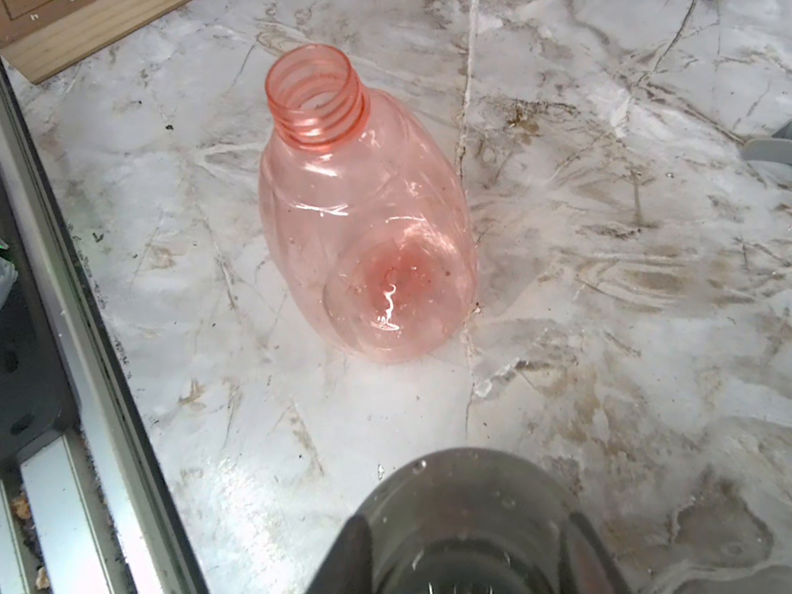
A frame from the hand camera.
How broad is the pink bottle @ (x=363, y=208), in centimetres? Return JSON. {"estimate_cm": 7.2}
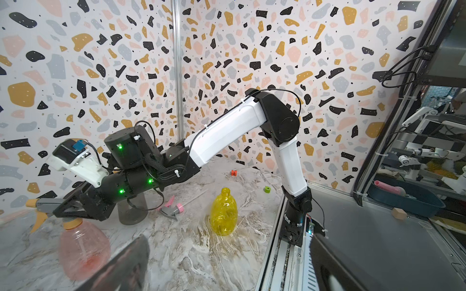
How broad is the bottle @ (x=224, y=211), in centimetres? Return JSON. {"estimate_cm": 8.2}
